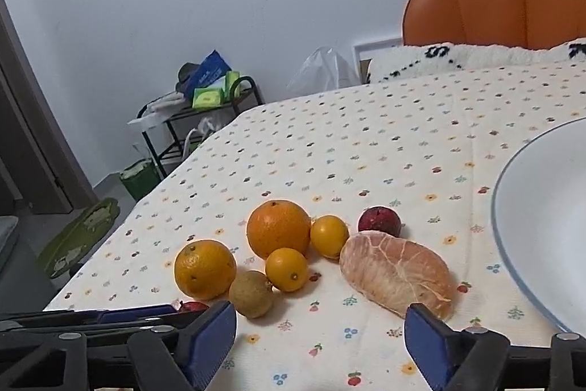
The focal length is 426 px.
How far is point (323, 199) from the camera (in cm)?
32.4
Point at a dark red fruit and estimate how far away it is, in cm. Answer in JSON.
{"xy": [379, 221], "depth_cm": 24.9}
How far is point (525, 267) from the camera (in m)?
0.164
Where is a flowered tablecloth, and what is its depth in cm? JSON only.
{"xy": [364, 151], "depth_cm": 37.3}
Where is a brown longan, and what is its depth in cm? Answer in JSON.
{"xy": [253, 293], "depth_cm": 22.8}
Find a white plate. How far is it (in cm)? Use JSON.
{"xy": [563, 242], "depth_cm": 19.9}
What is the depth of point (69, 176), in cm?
248.4
